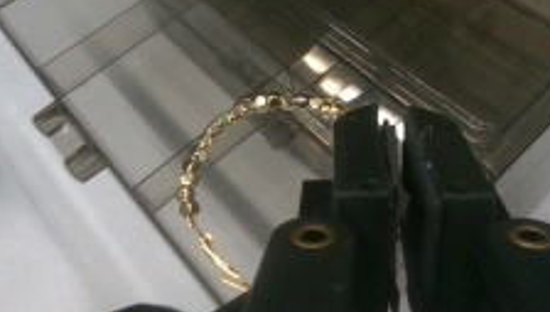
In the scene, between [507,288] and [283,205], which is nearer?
[507,288]

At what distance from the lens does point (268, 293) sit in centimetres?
6.3

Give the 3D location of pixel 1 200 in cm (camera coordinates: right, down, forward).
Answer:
(-13.7, 2.2, 28.9)

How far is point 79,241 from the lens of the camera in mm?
268

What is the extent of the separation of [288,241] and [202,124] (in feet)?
0.747

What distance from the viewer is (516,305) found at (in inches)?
2.33

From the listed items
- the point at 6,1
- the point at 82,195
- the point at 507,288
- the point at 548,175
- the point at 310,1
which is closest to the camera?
the point at 507,288

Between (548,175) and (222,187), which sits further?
(222,187)

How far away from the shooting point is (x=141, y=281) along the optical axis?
0.252 meters

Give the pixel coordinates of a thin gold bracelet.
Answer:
(227, 141)

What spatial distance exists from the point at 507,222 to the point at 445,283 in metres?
0.013

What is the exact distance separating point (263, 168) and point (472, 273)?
201 millimetres

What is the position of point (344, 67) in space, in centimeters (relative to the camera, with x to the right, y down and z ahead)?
(2.3, -2.9, 17.4)

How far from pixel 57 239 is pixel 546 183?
0.226 meters

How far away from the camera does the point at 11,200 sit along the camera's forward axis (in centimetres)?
28.8

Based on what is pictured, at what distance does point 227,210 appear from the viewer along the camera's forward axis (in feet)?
0.867

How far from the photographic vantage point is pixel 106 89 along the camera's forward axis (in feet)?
1.045

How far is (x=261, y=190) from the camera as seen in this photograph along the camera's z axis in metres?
0.267
